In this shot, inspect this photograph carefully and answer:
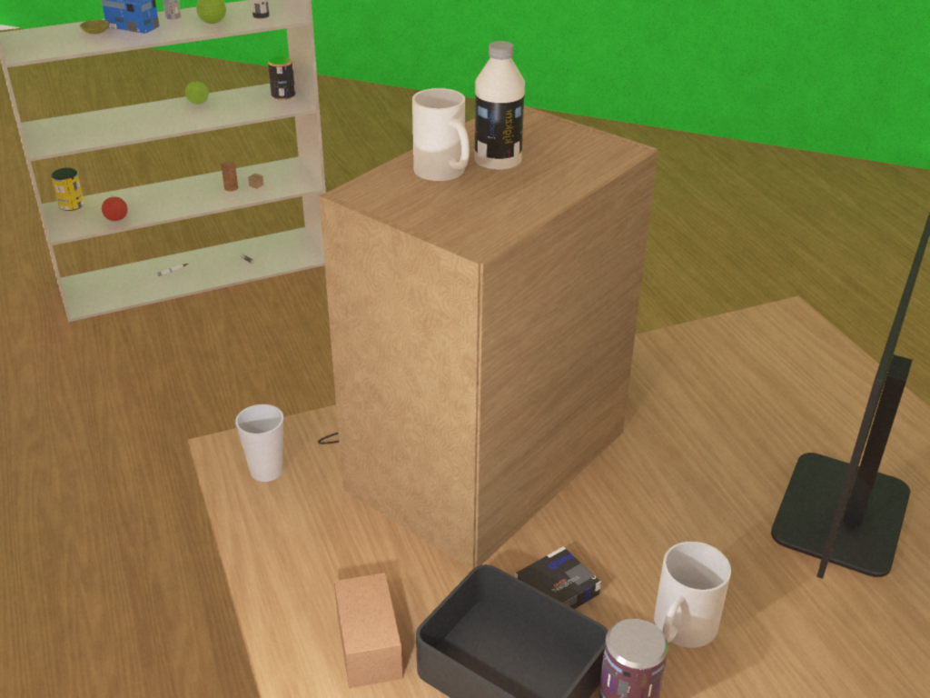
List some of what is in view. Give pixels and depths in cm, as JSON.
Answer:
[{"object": "mug", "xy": [440, 134], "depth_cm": 133.4}]

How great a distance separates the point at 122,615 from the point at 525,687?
1.271 m

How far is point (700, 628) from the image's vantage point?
1373mm

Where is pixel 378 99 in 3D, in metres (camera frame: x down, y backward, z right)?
(-1.072, -4.576, -0.373)

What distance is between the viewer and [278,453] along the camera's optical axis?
1621 millimetres

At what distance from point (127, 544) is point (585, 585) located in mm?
1401

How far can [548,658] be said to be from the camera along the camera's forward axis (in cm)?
137.6

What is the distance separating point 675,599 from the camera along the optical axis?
1.340 m

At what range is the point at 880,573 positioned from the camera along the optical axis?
149.0 cm

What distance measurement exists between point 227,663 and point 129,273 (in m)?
1.612

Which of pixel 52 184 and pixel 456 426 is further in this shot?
pixel 52 184

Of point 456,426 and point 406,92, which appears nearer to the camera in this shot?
point 456,426

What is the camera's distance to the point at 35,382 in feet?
9.716

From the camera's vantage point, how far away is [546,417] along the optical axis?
1.492m

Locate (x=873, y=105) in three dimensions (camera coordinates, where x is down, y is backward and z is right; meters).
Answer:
(-0.917, -4.015, 1.541)

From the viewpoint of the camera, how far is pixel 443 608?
136.5 cm

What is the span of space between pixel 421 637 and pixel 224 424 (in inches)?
62.91

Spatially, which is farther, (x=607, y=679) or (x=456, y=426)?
(x=456, y=426)
